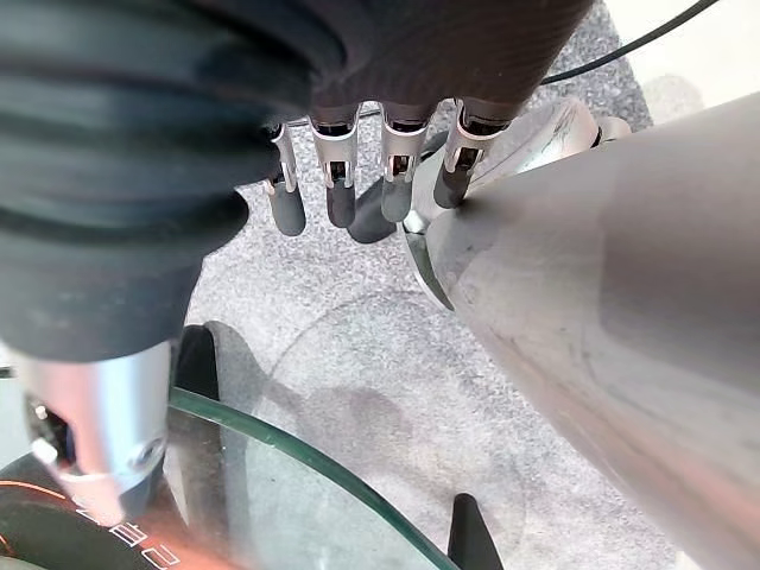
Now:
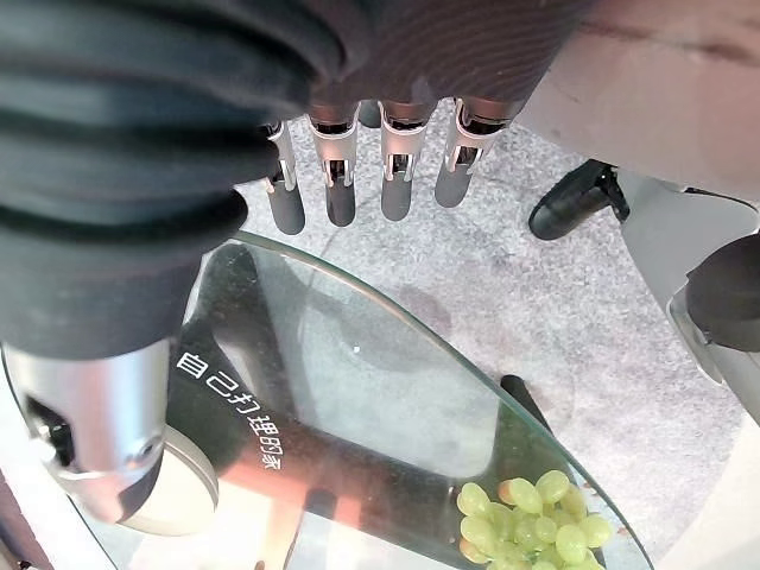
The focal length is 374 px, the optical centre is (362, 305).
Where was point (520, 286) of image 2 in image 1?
[484, 408]
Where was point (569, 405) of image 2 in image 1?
[519, 530]
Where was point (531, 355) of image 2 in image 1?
[487, 476]
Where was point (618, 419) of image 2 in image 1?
[564, 548]
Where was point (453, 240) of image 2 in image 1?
[425, 354]
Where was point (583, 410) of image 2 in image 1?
[532, 536]
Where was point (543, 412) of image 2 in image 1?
[492, 536]
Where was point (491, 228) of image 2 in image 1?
[462, 349]
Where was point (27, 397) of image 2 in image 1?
on the gripper
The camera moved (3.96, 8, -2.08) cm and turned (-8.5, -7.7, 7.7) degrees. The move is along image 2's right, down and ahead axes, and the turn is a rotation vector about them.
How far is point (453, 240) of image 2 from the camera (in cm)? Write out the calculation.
Same point in image 1: (425, 354)
Lens distortion: small
Without the rotation = (425, 354) rotated by (8.5, 7.7, -7.7) degrees = (480, 286)
Parallax in y = 286 - 240 = 46 px
Pixels from centre = 286 - 305 = -19 px
Depth = (focal length × move down - pixels from centre × move ahead) / parallax = (374 × 8 - (-19) × (-2.08)) / 46 = (2992 - 39.52) / 46 = 2952.48 / 46 = 64.2 cm
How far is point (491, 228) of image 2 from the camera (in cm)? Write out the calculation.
Same point in image 1: (462, 349)
Lens distortion: small
Without the rotation = (462, 349) rotated by (8.5, 7.7, -7.7) degrees = (519, 276)
Parallax in y = 276 - 228 = 48 px
Pixels from centre = 276 - 305 = -29 px
Depth = (focal length × move down - pixels from centre × move ahead) / parallax = (374 × 8 - (-29) × (-2.08)) / 48 = (2992 - 60.32) / 48 = 2931.68 / 48 = 61.1 cm
